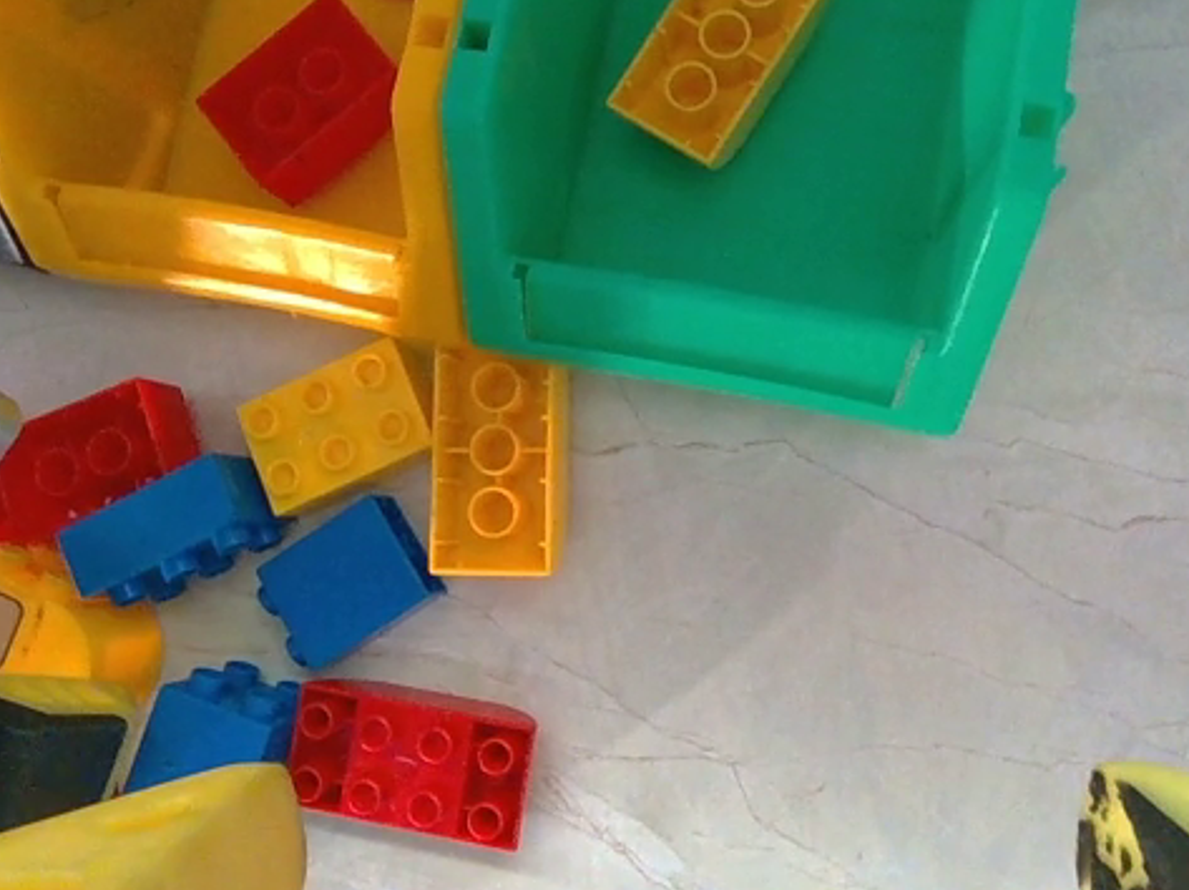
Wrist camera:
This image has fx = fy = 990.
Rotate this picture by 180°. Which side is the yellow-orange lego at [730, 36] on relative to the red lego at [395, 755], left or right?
left
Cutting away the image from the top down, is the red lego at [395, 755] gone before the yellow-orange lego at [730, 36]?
no
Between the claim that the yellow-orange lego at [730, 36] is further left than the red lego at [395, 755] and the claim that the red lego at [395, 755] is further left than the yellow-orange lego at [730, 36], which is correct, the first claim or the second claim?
the second claim
